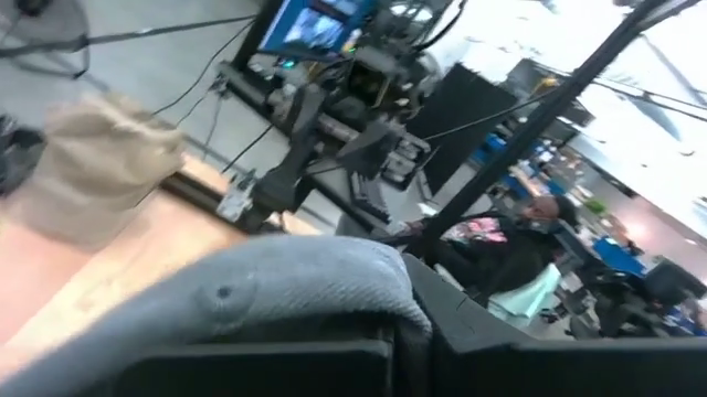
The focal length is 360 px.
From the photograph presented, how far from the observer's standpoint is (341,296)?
0.06 metres

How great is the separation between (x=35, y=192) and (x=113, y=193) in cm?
10.1

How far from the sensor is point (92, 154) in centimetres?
53.4

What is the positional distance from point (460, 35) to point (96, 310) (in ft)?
17.77

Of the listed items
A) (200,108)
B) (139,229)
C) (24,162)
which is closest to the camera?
(24,162)

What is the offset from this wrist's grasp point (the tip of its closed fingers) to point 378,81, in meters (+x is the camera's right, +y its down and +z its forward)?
(0.013, -0.147, 0.267)

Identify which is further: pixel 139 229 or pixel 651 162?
pixel 651 162

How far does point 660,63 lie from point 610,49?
419.0 cm

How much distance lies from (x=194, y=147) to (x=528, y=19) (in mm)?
4366

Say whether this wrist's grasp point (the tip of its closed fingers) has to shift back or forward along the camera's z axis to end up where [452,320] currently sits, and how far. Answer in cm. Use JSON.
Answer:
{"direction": "back", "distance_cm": 4.5}

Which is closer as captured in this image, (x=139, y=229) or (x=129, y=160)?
(x=129, y=160)

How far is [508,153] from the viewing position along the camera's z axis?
744 millimetres

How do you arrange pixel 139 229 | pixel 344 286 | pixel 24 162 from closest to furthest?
pixel 344 286, pixel 24 162, pixel 139 229

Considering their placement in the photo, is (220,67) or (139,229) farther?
(220,67)

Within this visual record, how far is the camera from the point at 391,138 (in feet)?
1.22

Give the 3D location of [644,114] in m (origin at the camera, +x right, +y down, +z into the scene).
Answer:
(3.493, -1.069, 4.285)

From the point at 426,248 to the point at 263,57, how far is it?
2.614ft

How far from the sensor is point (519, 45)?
4.63m

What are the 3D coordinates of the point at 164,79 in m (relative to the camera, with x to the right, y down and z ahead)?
(-1.645, -1.048, 3.034)

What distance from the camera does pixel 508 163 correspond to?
750 mm

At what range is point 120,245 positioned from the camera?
610 millimetres

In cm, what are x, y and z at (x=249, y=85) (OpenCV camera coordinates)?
(-35.1, -38.2, 116.6)

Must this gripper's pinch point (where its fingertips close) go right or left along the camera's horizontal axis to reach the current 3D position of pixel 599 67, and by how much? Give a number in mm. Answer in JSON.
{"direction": "right", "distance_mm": 439}

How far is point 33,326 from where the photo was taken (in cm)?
45.0

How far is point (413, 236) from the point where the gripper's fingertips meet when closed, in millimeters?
757

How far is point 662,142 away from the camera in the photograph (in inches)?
166.90

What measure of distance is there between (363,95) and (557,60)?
16.600ft
